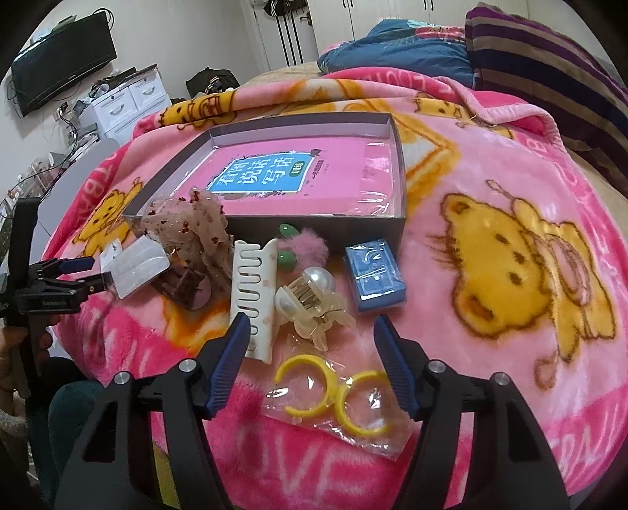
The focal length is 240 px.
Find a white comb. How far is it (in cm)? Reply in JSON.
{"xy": [255, 298], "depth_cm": 13.5}
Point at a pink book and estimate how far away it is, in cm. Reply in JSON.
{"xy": [275, 177], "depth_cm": 26.1}
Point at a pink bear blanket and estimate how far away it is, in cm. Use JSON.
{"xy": [510, 196], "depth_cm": 19.3}
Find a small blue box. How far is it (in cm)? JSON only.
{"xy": [375, 281], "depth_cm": 13.8}
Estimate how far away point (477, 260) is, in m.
0.157
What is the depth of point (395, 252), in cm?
16.9
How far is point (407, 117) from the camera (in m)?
0.340
